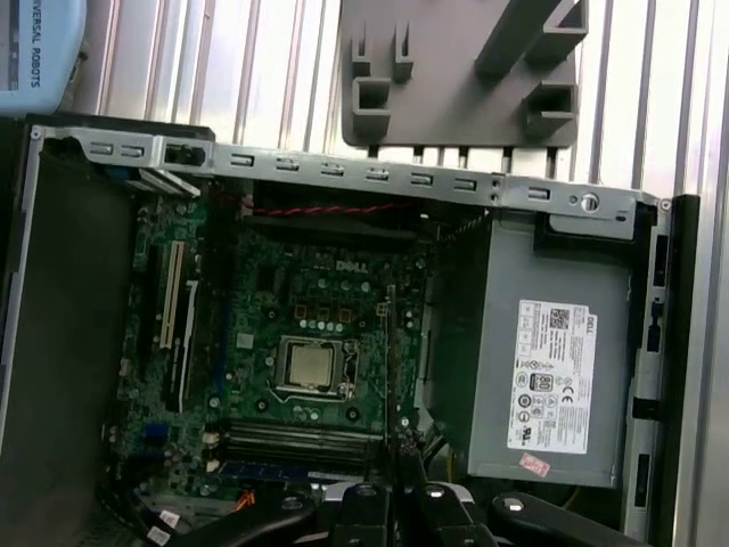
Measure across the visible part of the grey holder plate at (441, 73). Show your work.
Real span ≈ 20.5 cm
Edges: (342, 73), (574, 73)
Apparent span = 574 - 342 = 232 px
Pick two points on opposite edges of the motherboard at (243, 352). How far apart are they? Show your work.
Real span ≈ 24.4 cm
Edges: (124, 336), (416, 376)
Apparent span = √((416 - 124)² + (376 - 336)²) = 295 px
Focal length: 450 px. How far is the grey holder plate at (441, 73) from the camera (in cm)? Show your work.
Distance = focal length × real span / apparent span = 450 × 20.5 / 232 = 39.8 cm
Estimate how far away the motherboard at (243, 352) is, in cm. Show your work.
Distance = focal length × real span / apparent span = 450 × 24.4 / 295 = 37.2 cm
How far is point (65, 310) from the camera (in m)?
0.275
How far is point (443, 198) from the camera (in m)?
0.225
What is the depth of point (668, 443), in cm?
22.4
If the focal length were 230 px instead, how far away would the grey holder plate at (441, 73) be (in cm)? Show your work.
Distance = focal length × real span / apparent span = 230 × 20.5 / 232 = 20.3 cm
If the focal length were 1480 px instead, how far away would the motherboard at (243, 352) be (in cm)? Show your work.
Distance = focal length × real span / apparent span = 1480 × 24.4 / 295 = 122.4 cm
